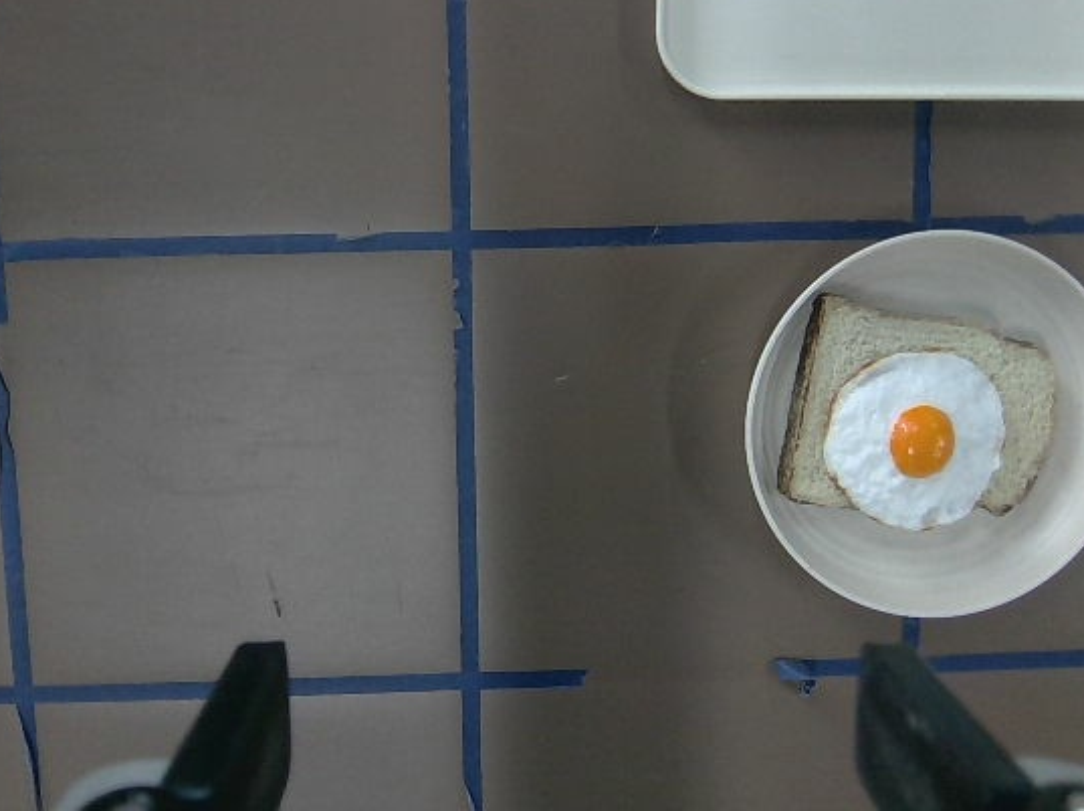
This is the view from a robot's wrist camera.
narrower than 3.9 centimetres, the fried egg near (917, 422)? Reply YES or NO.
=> NO
